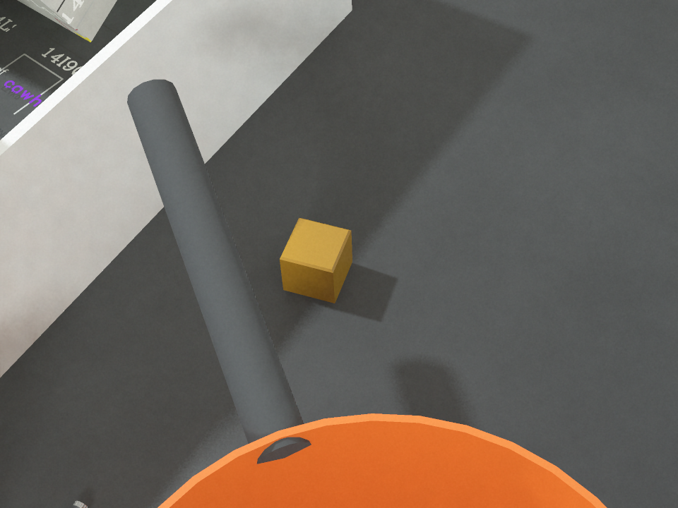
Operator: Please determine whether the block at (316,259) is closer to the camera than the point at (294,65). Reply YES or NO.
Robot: YES
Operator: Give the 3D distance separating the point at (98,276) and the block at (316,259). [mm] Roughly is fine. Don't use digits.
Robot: one hundred twenty-two millimetres
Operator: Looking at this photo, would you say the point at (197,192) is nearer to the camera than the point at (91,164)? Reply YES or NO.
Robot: YES
